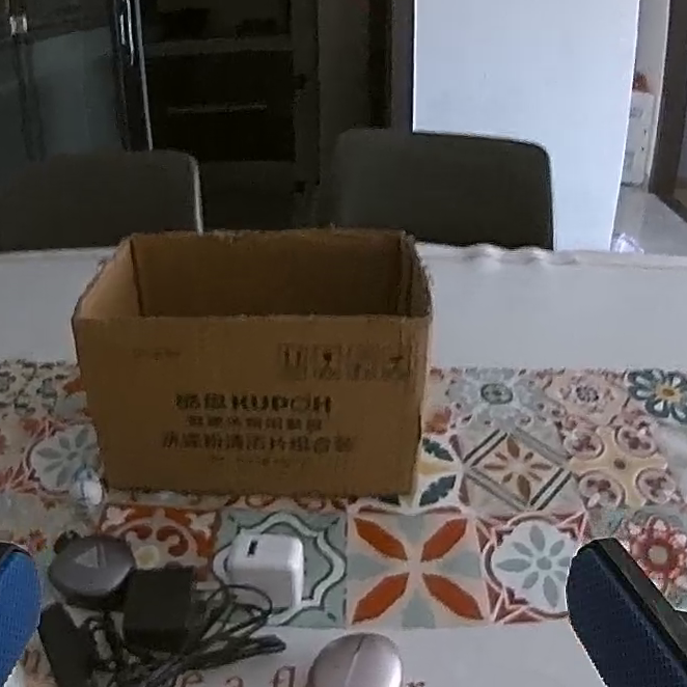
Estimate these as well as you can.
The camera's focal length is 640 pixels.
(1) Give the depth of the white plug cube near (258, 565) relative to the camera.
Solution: 36.6 centimetres
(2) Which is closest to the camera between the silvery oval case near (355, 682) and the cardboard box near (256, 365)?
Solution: The silvery oval case
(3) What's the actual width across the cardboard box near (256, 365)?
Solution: 22.8 centimetres
